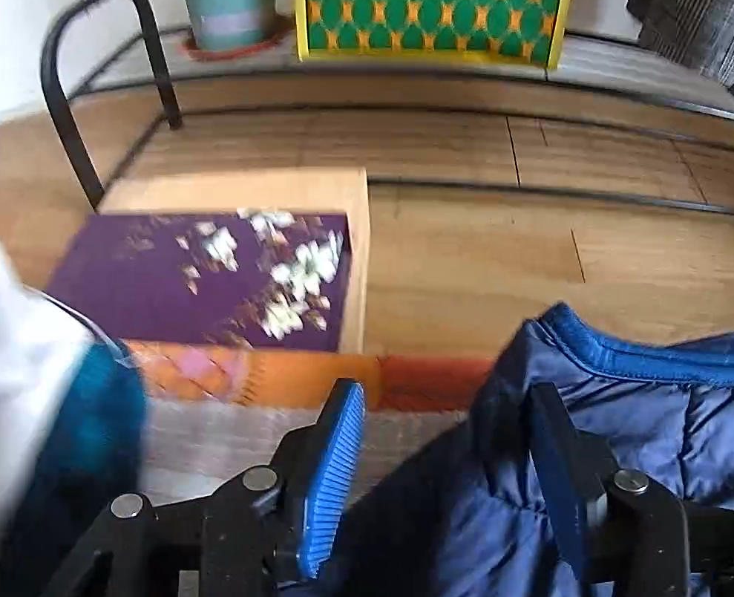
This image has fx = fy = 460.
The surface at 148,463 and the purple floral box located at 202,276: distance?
~0.253 metres
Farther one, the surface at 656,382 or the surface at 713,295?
the surface at 713,295
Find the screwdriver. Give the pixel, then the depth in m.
I can't find the screwdriver in this picture.
